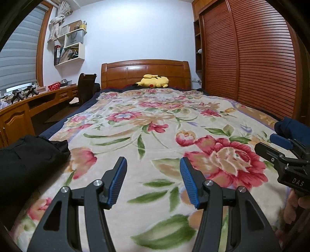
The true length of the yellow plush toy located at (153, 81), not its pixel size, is 40 cm.
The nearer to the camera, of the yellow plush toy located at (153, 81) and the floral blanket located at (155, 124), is the floral blanket.
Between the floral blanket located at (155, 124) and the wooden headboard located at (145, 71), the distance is 145 cm.
